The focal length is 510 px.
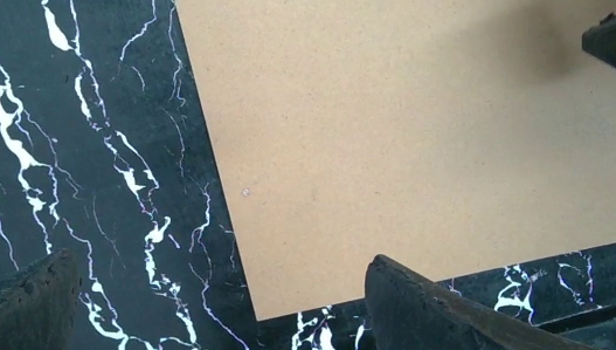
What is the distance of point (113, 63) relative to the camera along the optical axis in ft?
0.966

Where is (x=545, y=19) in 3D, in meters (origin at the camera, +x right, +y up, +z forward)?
(0.135, 0.090, 0.321)

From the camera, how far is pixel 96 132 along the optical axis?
301 millimetres

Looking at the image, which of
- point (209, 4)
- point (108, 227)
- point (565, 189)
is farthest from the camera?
point (565, 189)

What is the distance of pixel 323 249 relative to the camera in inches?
13.14

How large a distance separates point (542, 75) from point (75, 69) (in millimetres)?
281

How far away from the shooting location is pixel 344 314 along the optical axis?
1.147 feet

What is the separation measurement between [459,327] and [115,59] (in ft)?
0.867

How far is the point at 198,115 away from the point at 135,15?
0.069 metres

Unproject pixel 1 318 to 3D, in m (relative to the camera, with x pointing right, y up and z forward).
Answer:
(-0.059, -0.028, 0.089)

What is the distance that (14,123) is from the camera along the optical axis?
0.962ft

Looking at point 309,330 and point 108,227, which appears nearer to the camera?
point 108,227

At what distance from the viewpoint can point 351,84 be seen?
31.4 cm

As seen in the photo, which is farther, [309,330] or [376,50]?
[309,330]

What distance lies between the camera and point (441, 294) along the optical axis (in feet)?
0.365

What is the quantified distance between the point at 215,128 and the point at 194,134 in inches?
0.57

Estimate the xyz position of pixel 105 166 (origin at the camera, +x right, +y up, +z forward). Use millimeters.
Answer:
(-128, 6, 307)

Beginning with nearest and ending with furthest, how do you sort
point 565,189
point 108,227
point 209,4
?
1. point 209,4
2. point 108,227
3. point 565,189

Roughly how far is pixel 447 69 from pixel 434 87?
1.2 centimetres

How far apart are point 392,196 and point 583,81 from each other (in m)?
0.130

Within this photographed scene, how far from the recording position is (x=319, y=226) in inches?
12.99

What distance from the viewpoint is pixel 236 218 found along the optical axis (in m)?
0.320

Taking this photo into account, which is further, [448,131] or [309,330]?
[309,330]
